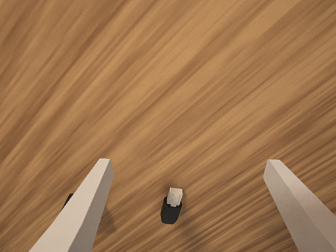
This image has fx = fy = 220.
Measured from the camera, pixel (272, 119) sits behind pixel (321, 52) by 2.4 centimeters.
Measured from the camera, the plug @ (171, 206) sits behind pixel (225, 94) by 3.7 centimeters.
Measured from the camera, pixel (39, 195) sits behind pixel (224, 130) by 2.9 centimeters.
